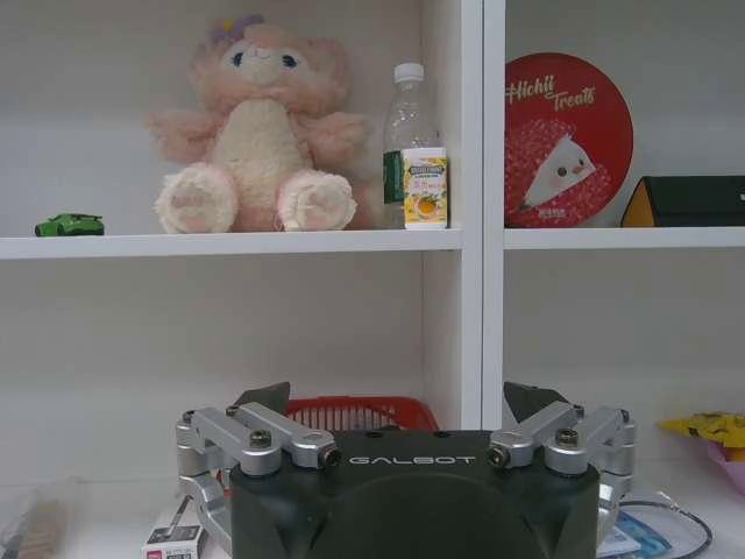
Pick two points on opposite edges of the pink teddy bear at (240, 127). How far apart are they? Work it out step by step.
True size ≈ 24.0 cm
Edges: (150, 129), (366, 125)
Size in pixels = √((366 − 150)² + (129 − 125)²) = 216 px
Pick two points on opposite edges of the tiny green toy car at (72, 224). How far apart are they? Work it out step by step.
True size ≈ 6.4 cm
Edges: (38, 224), (103, 224)
Size in pixels = 103 − 38 = 65 px
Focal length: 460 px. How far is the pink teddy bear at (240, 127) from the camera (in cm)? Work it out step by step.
Depth = focal length × true size ÷ size in pixels = 460 × 24.0 ÷ 216 = 51.1 cm
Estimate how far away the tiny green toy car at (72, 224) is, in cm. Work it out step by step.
Depth = focal length × true size ÷ size in pixels = 460 × 6.4 ÷ 65 = 45.3 cm
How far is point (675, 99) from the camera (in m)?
0.64
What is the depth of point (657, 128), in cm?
63.9
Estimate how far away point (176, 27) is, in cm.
59.7
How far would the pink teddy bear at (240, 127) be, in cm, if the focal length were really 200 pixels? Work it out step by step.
Depth = focal length × true size ÷ size in pixels = 200 × 24.0 ÷ 216 = 22.2 cm
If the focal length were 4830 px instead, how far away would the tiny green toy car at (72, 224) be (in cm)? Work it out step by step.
Depth = focal length × true size ÷ size in pixels = 4830 × 6.4 ÷ 65 = 475.6 cm
